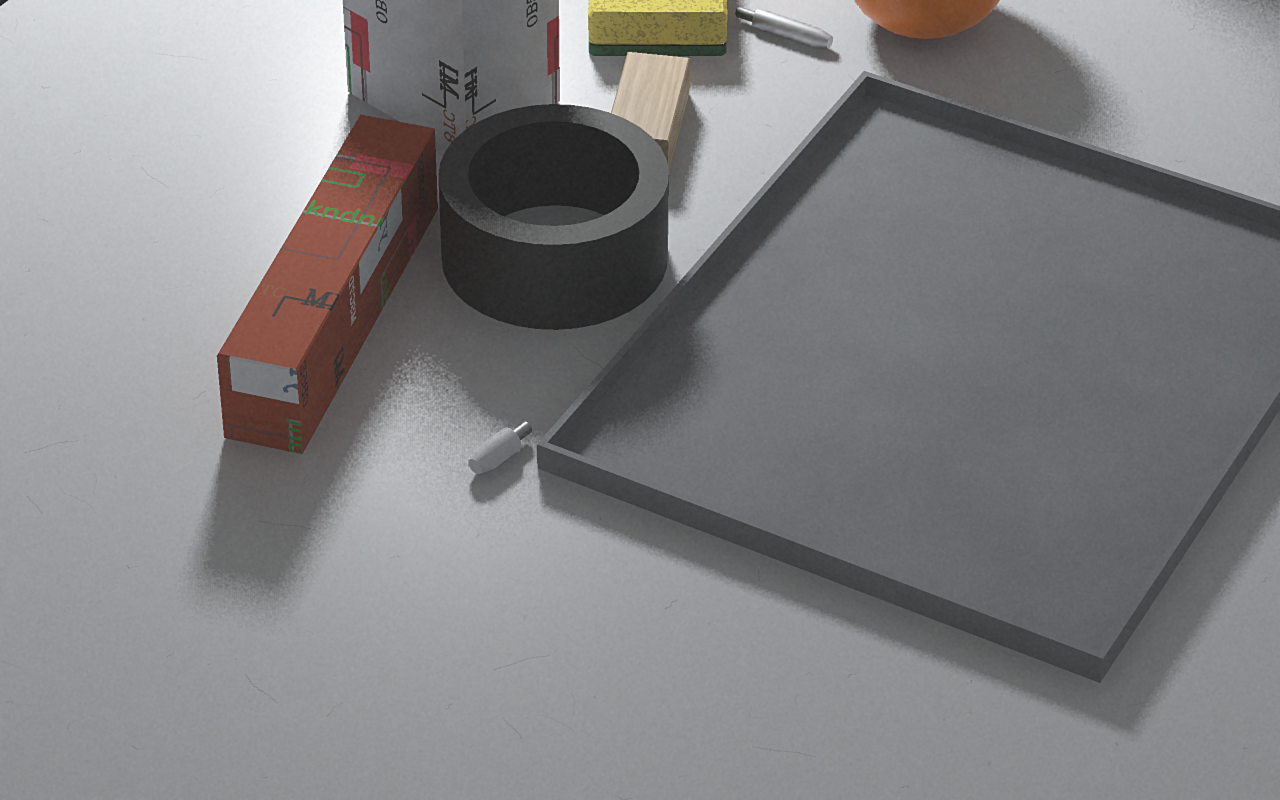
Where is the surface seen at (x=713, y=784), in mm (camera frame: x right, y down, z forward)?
(28, 149, 1468)

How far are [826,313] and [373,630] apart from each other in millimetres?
274

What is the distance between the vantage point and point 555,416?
64.19 inches

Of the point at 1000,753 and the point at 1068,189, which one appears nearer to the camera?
the point at 1000,753

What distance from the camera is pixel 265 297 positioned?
1.616 meters

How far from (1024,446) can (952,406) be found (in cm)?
3.9

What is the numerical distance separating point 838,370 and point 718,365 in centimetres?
5.2

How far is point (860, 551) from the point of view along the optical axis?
1.563 meters

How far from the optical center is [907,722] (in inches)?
58.80

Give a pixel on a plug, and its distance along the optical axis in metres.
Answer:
(498, 448), 1.599 metres

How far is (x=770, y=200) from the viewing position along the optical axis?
1737 millimetres

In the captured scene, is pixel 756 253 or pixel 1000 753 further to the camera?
pixel 756 253

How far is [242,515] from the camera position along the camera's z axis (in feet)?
5.191

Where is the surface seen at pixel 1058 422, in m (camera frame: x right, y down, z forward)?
(0.179, 0.010, 1.625)

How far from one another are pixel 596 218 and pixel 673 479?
18.4 cm

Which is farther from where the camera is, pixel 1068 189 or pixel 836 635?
pixel 1068 189

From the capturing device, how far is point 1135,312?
1681 millimetres

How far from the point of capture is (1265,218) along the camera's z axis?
5.664 ft
